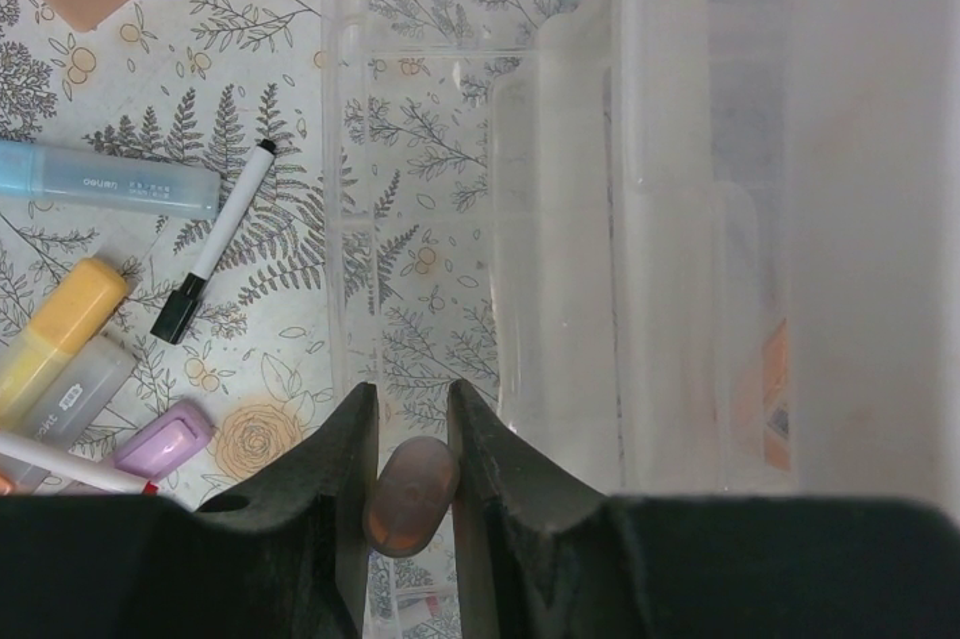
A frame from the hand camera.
What's the biggest dimension of the purple highlighter at (168,442)? Answer in a sentence.

It comes to about 1.6 in.

What's the camera's distance to the purple highlighter at (168,442)? Tell me briefly.

Maybe 10.4 in.

Does the purple highlighter at (168,442) surpass 0.5 in in width? True or false?

True.

